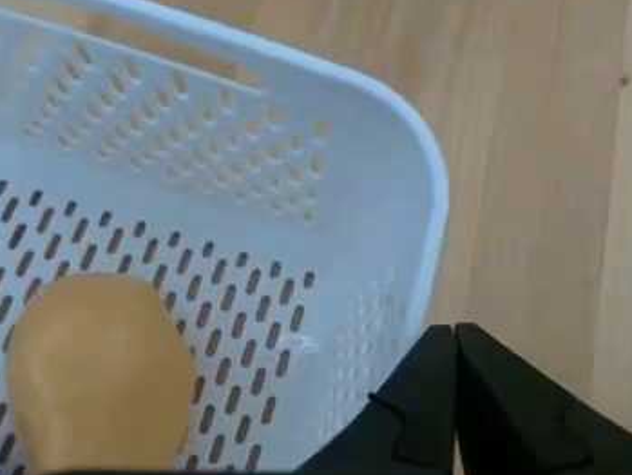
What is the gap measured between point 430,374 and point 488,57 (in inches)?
6.52

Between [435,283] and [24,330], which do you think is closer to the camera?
[24,330]

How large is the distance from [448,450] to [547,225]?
15.4 cm

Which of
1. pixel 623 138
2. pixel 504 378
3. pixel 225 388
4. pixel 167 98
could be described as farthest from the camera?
pixel 623 138

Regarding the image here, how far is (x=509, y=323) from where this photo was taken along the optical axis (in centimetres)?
18.7

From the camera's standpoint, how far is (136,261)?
186 mm

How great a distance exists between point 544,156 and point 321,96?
0.111 metres

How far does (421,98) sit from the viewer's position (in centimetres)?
20.7

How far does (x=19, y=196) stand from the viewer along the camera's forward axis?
0.623ft

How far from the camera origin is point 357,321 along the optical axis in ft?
0.536

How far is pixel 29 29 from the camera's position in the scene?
0.471 feet

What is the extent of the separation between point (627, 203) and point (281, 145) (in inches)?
5.15

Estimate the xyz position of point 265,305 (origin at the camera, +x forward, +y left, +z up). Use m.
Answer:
(0.186, 0.015, -0.021)

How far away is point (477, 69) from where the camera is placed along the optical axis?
0.211 meters

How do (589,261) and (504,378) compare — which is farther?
(589,261)

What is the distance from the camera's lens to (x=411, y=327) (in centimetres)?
10.6

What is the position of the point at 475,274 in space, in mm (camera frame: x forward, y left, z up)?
(191, -54, -12)

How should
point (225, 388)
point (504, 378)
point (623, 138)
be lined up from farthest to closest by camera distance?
point (623, 138), point (225, 388), point (504, 378)

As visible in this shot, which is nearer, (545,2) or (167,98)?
(167,98)

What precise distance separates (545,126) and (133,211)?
0.145 m

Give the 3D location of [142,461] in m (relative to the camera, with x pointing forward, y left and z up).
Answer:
(0.153, 0.043, -0.057)

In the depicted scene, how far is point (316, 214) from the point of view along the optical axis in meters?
0.176

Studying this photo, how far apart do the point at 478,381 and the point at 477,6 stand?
0.180 metres
